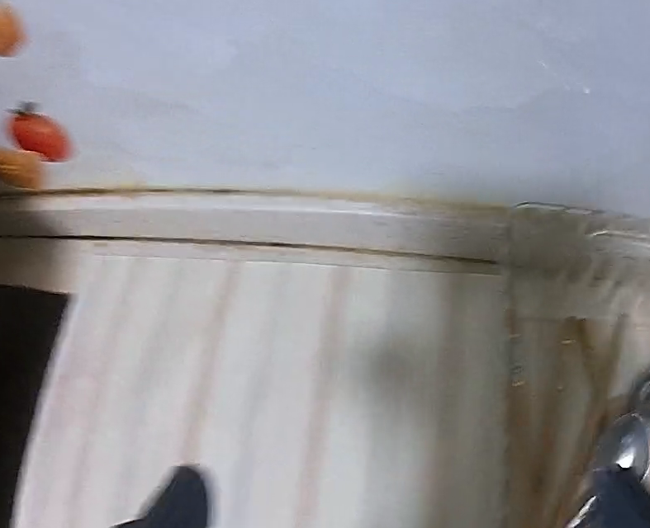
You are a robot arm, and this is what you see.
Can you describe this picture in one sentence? A blurry view looks down on a pale striped surface meeting a light bluish-white panel with a few red and orange fruit-like shapes on the left, with a clear container at the right and dark gripper tips at the bottom.
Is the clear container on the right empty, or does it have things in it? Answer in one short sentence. It has things in it.
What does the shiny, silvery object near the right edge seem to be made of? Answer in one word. Metal
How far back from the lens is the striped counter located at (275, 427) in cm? 29.7 cm
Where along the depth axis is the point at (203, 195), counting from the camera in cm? 36.4 cm
